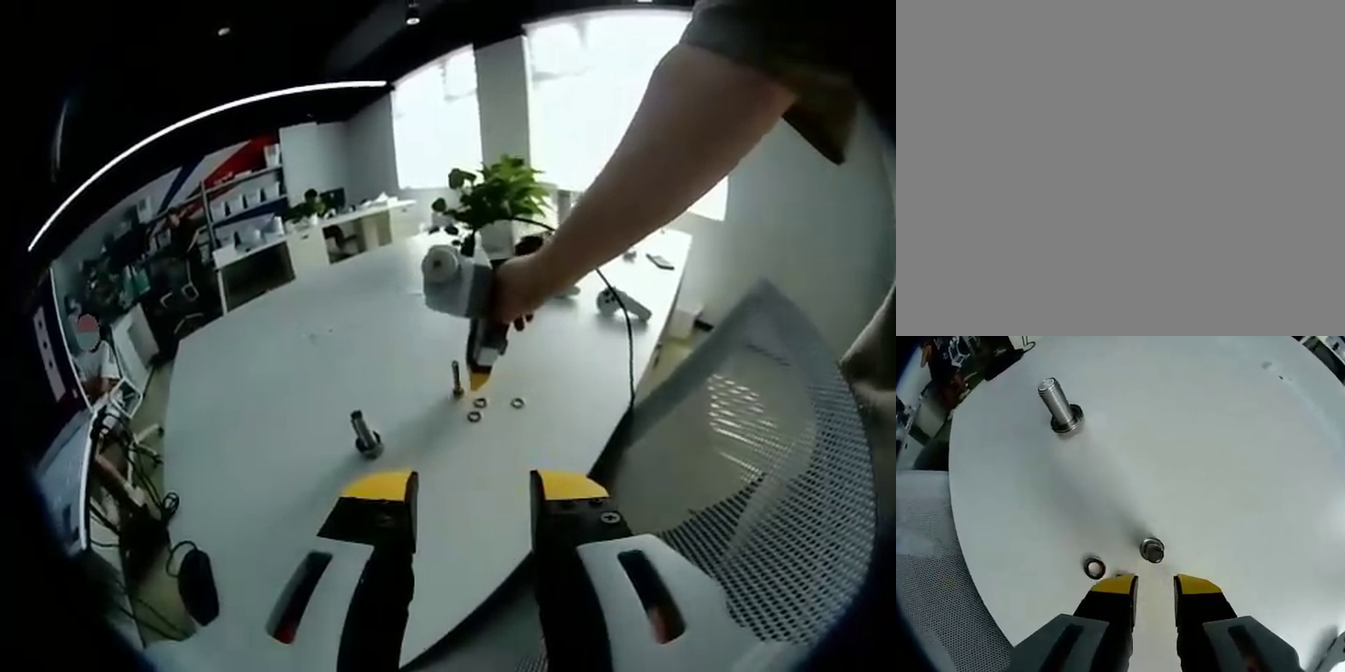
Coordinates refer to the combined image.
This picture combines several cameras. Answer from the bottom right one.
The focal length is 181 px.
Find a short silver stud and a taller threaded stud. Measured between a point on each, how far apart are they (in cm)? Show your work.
Short silver stud: pixel (1152, 549), depth ≈ 13.5 cm
Taller threaded stud: pixel (1059, 406), depth ≈ 12.8 cm
Gap in the image plane ≈ 14.2 cm
Depth gap = 13.5 - 12.8 = 0.7 cm
Distance = sqrt(gap in the image plane^2 + depth gap^2) = sqrt(14.2^2 + 0.7^2) = 14.2 cm
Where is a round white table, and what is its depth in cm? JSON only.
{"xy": [1227, 445], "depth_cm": 16.7}
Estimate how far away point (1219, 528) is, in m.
0.15
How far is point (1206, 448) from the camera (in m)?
0.17
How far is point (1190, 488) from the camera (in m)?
0.15
